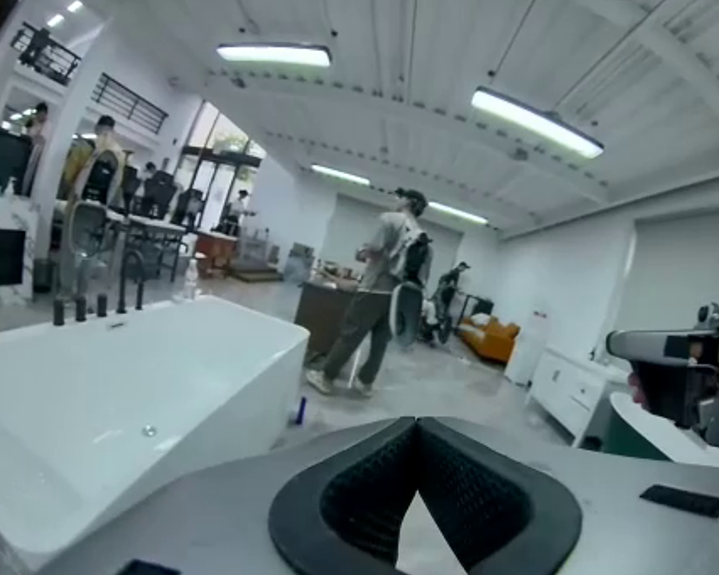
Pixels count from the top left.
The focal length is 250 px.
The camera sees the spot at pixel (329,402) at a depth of 180.4 cm.
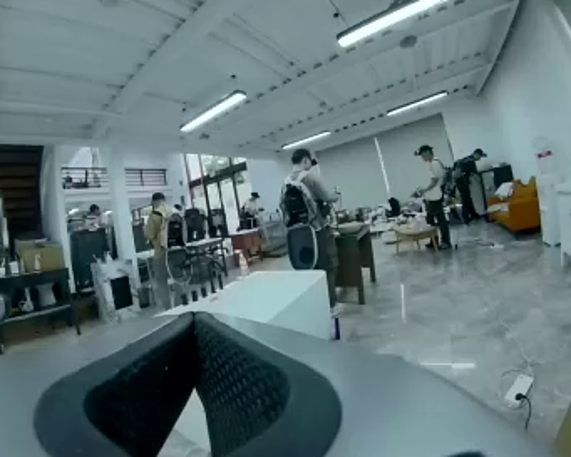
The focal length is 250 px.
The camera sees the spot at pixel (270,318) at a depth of 142.4 cm.
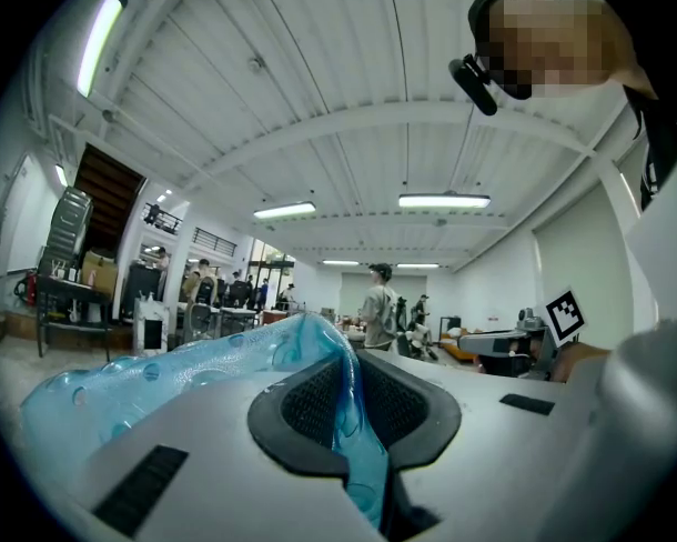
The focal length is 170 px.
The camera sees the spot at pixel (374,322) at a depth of 168.2 cm.
